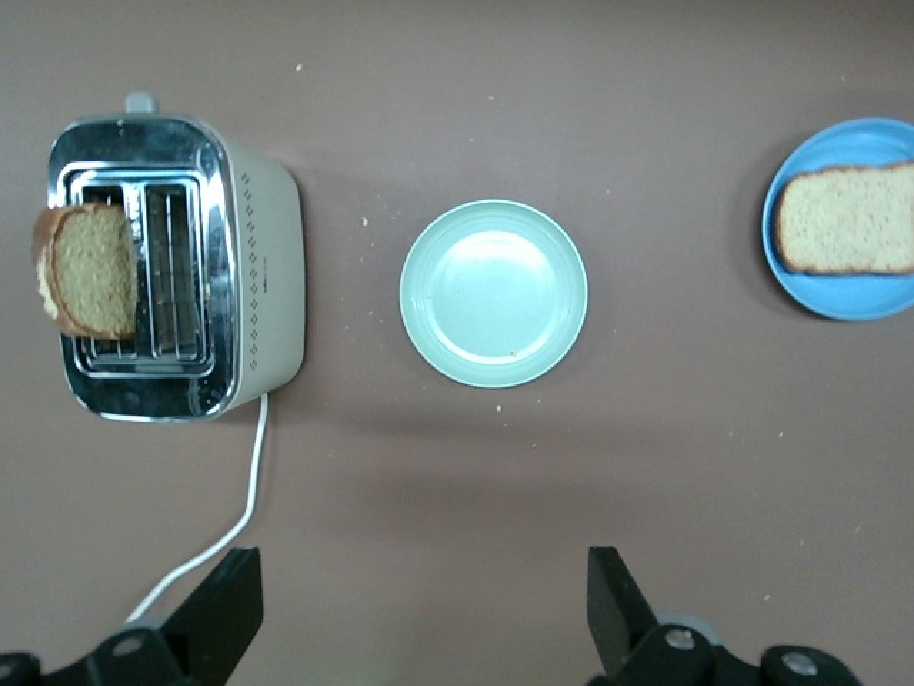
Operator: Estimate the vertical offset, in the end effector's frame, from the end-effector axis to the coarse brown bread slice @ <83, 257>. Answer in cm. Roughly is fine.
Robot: up 11 centimetres
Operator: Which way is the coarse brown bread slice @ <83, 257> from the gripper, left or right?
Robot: left
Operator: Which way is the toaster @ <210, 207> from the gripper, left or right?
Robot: left
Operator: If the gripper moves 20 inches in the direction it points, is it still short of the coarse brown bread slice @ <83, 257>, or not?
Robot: no
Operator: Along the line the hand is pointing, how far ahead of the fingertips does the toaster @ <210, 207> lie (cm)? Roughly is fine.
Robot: 28 centimetres
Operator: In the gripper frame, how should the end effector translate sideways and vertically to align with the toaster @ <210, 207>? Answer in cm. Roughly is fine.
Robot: left 19 centimetres; up 15 centimetres
